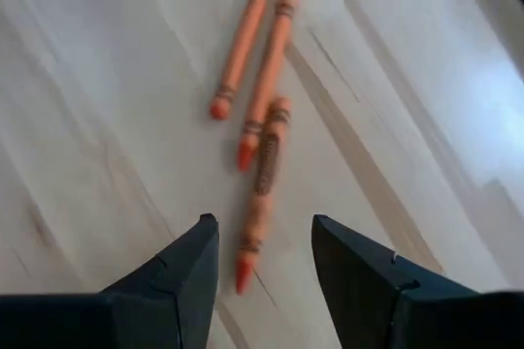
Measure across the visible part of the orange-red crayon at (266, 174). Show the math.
Actual size ≈ 9.1 cm
Opposite edges: (242, 292), (283, 98)
Size in the image = √((283 − 242)² + (292 − 98)²) = 198 px
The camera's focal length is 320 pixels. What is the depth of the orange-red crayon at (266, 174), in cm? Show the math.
Distance = focal length × actual size / size in the image = 320 × 9.1 / 198 = 14.7 cm
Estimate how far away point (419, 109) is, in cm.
16.2
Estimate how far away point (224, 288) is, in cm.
14.3
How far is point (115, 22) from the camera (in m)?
0.146
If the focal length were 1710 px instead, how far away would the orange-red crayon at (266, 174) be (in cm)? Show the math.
Distance = focal length × actual size / size in the image = 1710 × 9.1 / 198 = 78.6 cm
